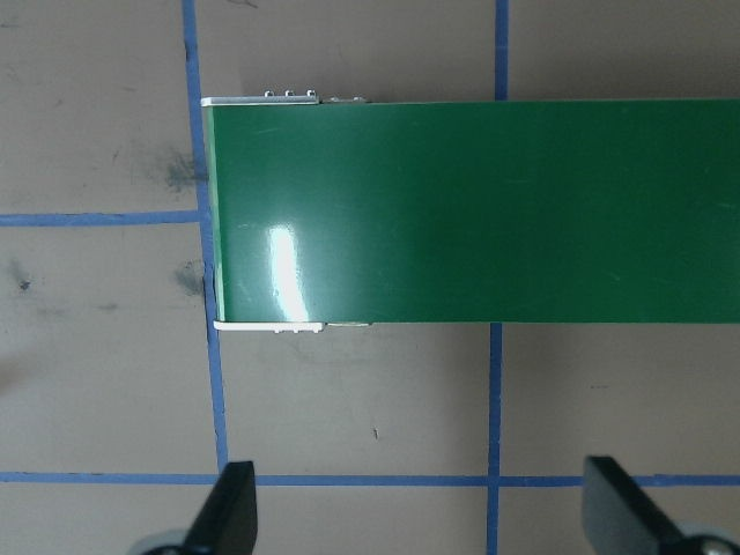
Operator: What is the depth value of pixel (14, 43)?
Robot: 17.0 inches from the camera.
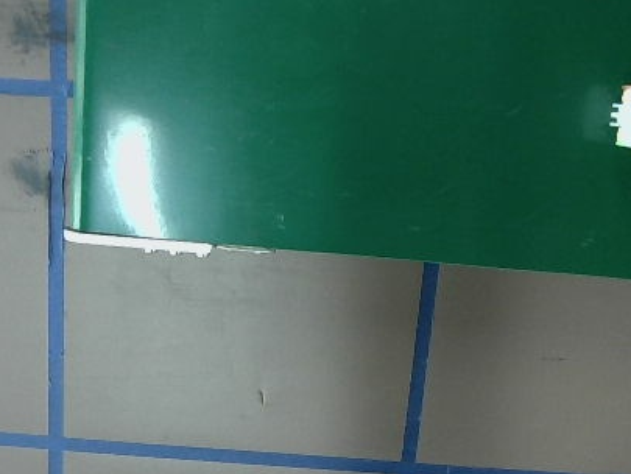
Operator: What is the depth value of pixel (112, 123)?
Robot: 14.9 inches from the camera.
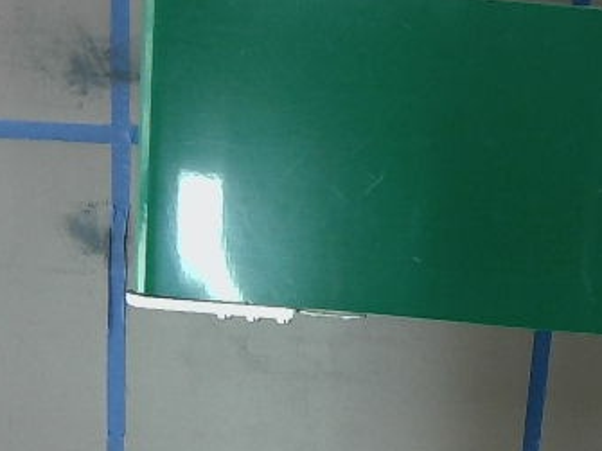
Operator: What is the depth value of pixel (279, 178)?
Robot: 15.7 inches from the camera.
